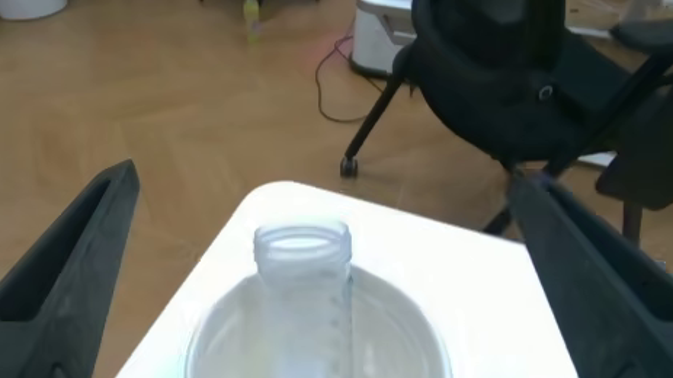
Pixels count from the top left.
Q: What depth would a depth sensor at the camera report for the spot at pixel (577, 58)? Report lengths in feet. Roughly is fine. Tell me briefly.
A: 3 ft from the camera.
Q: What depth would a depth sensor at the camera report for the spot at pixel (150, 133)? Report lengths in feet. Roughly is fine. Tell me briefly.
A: 5 ft from the camera.
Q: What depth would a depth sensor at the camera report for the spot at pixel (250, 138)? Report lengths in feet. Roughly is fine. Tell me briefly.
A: 5 ft from the camera.
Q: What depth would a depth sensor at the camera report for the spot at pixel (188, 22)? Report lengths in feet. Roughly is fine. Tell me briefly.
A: 7 ft from the camera.
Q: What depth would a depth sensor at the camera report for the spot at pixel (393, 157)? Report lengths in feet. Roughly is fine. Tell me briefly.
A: 5 ft from the camera.
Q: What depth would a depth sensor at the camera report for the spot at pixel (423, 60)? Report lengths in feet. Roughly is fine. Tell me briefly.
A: 3 ft from the camera.
